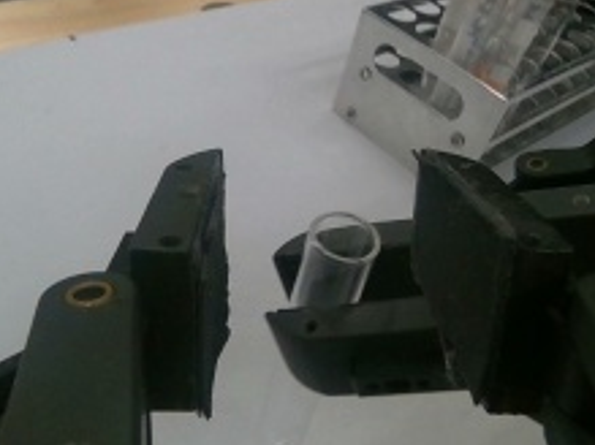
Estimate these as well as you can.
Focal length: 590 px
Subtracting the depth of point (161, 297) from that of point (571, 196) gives 6.5 cm.
